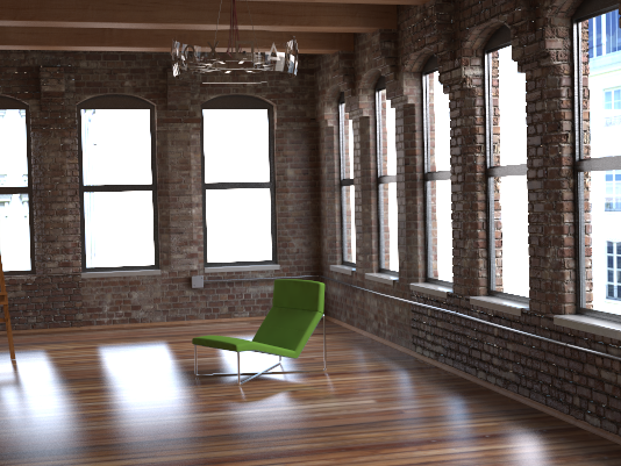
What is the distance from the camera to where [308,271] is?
13.2m

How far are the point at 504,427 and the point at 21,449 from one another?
3080 millimetres

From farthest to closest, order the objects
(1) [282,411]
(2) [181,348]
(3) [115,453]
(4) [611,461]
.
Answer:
(2) [181,348] → (1) [282,411] → (3) [115,453] → (4) [611,461]

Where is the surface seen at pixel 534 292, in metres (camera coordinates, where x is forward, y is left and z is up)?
(7.25, -1.58, -0.42)

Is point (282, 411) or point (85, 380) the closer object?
point (282, 411)

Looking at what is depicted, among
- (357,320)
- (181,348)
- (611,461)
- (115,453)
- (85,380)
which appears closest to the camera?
(611,461)

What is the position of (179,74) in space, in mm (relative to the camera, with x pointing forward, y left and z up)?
(6717, 848, 1028)

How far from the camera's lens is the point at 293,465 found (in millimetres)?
5902

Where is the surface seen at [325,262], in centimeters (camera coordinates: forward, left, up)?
(1296, -19, -37)

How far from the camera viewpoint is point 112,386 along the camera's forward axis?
861cm

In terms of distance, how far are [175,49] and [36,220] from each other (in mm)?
6547

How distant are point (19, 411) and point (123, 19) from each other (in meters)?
3.61

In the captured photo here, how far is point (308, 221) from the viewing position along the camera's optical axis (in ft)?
43.1

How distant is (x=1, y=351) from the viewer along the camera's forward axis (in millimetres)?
10855

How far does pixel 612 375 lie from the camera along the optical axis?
246 inches

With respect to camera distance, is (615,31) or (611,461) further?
(615,31)

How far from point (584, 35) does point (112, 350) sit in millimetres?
6039

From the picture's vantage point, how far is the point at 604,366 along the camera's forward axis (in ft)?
20.8

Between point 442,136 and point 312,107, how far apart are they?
3929 millimetres

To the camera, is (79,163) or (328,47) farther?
(79,163)

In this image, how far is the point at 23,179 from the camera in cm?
1247

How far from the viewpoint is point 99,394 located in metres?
8.26

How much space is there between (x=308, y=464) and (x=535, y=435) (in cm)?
152
